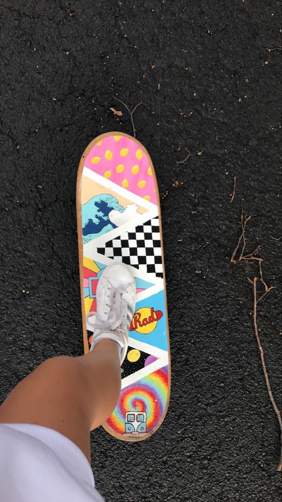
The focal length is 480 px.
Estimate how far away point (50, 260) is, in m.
1.221
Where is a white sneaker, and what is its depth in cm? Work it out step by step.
Pixel: (114, 306)
Endpoints: (119, 263), (120, 363)
Span in pixels = √((120 − 119)² + (363 − 263)²) = 100 px
Actual span ≈ 24.9 cm
Depth = focal length × actual span ÷ span in pixels = 480 × 24.9 ÷ 100 = 119.5 cm
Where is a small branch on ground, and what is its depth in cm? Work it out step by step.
Pixel: (256, 302)
Endpoints: (242, 208), (280, 469)
Span in pixels = √((280 − 242)² + (469 − 208)²) = 264 px
Actual span ≈ 68.5 cm
Depth = focal length × actual span ÷ span in pixels = 480 × 68.5 ÷ 264 = 124.5 cm
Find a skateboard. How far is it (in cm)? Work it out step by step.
Pixel: (139, 247)
Endpoints: (109, 134), (146, 436)
Span in pixels = √((146 − 109)² + (436 − 134)²) = 304 px
Actual span ≈ 77.3 cm
Depth = focal length × actual span ÷ span in pixels = 480 × 77.3 ÷ 304 = 122.1 cm
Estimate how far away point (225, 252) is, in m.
1.252
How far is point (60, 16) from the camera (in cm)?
123.3
